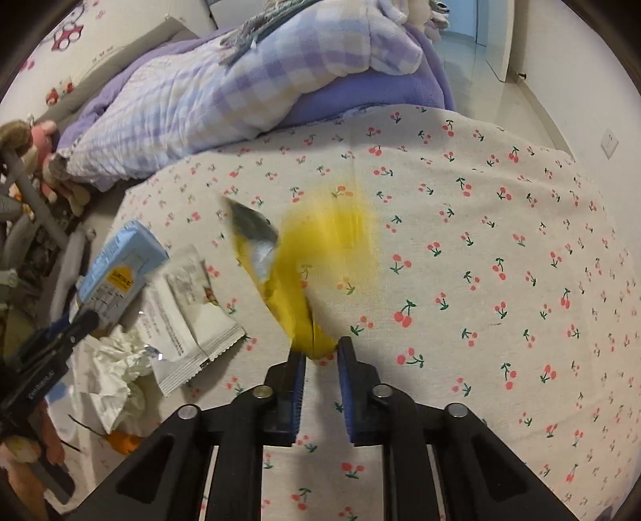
the yellow snack wrapper at 321,257 distance from point 371,463 - 143mm.
camera range to point 380,454 - 119mm.
point 434,255 / point 363,408 distance - 128mm.
depth of point 363,408 - 74mm.
